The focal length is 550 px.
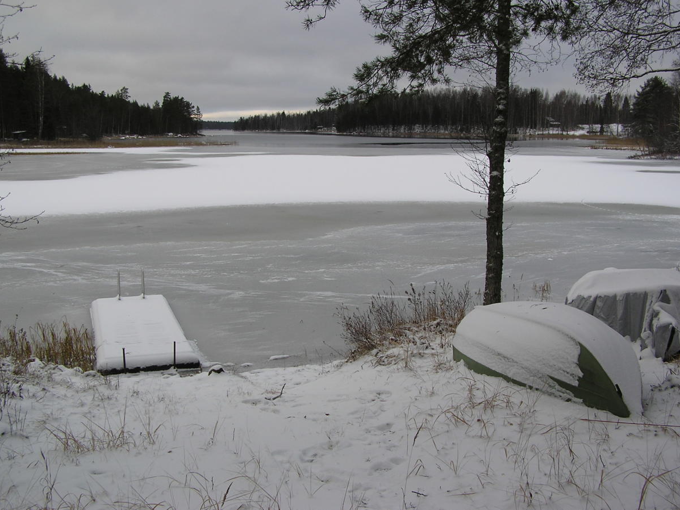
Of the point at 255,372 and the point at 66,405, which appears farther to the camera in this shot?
the point at 255,372

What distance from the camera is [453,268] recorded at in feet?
35.2

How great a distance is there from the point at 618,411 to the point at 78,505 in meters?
3.38

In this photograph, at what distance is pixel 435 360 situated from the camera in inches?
215

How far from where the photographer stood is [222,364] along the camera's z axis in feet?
22.2

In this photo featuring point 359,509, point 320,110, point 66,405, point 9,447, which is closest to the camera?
point 359,509

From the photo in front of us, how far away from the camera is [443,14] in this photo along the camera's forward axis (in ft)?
19.9

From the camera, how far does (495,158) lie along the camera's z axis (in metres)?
6.34

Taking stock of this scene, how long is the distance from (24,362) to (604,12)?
737 cm

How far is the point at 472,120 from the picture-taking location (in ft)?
26.6

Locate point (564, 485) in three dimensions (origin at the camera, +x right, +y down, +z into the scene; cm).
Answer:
(125, 128, 307)

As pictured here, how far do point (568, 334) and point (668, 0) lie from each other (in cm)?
432

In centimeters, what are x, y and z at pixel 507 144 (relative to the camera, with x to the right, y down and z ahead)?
(212, -140, 699)

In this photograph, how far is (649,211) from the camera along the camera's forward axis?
17.8 metres

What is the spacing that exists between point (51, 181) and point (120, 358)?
64.9 feet

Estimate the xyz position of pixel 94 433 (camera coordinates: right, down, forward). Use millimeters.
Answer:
(-1732, 1258, 3882)

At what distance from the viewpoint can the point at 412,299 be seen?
8594 mm

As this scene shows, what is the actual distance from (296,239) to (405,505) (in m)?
10.5

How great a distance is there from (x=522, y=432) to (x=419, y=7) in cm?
484

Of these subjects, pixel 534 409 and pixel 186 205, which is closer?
pixel 534 409

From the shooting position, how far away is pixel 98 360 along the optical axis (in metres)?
6.64

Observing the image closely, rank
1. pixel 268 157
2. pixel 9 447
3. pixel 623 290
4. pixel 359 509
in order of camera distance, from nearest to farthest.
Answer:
pixel 359 509
pixel 9 447
pixel 623 290
pixel 268 157
